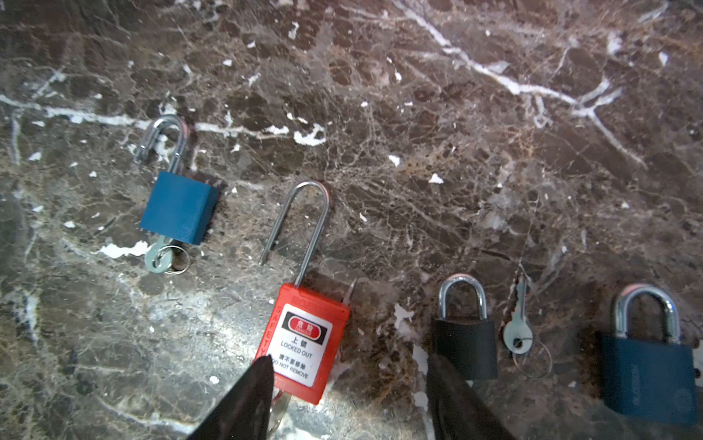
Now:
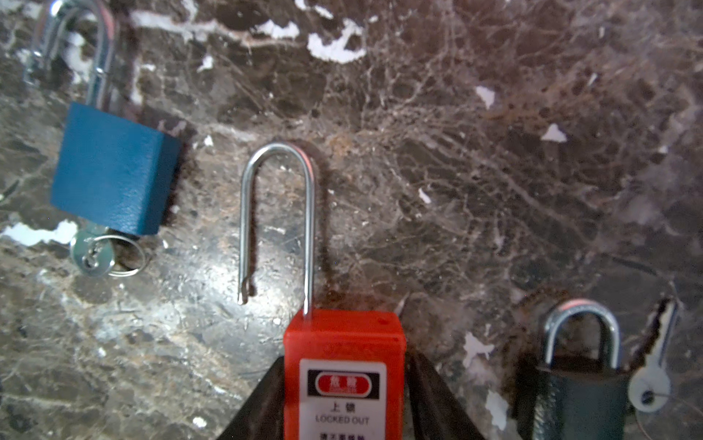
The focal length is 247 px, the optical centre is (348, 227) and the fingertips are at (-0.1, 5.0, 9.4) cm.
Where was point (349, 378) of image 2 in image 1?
[309, 325]
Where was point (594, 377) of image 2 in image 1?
[470, 322]
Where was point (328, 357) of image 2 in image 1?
[301, 308]
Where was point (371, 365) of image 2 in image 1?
[324, 322]
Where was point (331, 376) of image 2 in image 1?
[299, 320]
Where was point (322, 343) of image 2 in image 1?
[300, 299]
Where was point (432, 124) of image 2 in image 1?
[365, 176]
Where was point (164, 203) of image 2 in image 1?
[205, 227]
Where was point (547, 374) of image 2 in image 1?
[441, 321]
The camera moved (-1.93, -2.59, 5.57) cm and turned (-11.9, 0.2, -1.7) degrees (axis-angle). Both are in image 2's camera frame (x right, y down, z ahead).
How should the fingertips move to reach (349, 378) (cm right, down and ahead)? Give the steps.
Match in image 1: (309, 325)
Lens distortion: small
With the camera's turn undone = (309, 325) rotated by (11.9, -0.2, 1.7) degrees = (308, 268)
Parallax in y = 268 − 378 = -110 px
Pixels from centre = 268 − 227 = 41 px
Depth = (focal length × move down − pixels from centre × move ahead) ÷ parallax = (247 × (-2.59) − 41 × 5.57) ÷ (-110) = (-639.73 − 228.37) ÷ (-110) = -868.1 ÷ (-110) = 7.9 cm
Right of the camera ≈ 0.0 cm
Down from the camera ≈ 4.5 cm
Offset = (right, down, depth) − fingertips = (0.0, 4.5, 7.9) − (-0.1, 5.0, 9.4) = (0.1, -0.5, -1.5) cm
Between the fingers? maybe
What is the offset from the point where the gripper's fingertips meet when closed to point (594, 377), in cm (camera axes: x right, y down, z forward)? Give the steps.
Match in image 1: (470, 322)
Lens distortion: small
With the camera's turn undone = (470, 322) rotated by (11.9, -0.2, 1.7) degrees = (460, 270)
Parallax in x = 460 − 594 = -134 px
Pixels from centre = 460 − 348 = 112 px
Depth = (focal length × move right − pixels from centre × move ahead) ÷ parallax = (247 × (-1.93) − 112 × 5.57) ÷ (-134) = (-476.71 − 623.84) ÷ (-134) = -1100.55 ÷ (-134) = 8.2 cm
Right of the camera ≈ 8.2 cm
Down from the camera ≈ 4.7 cm
Offset = (right, down, depth) − fingertips = (8.2, 4.7, 8.2) − (-0.1, 5.0, 9.4) = (8.3, -0.3, -1.2) cm
Between the fingers? no
